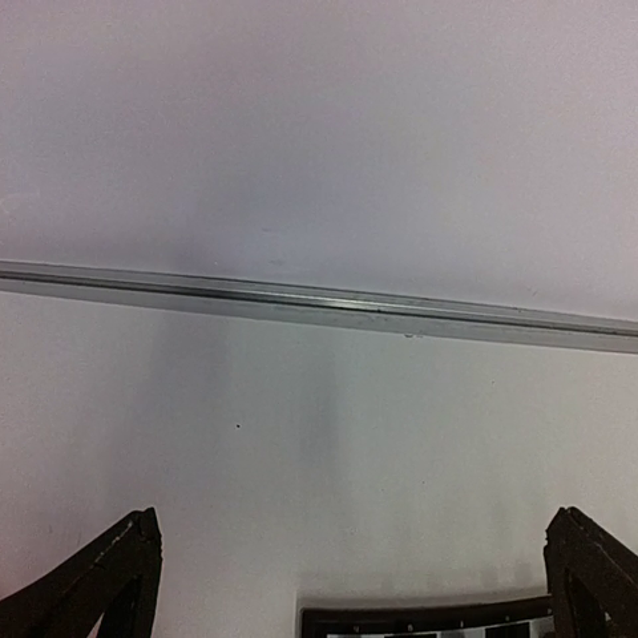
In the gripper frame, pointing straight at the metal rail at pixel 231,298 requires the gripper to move down.
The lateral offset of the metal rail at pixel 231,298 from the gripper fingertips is 10.0 centimetres left.
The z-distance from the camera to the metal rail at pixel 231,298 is 35.7 centimetres.
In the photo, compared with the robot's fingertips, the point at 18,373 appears higher.
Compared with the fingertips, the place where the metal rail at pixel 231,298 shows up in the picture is higher.
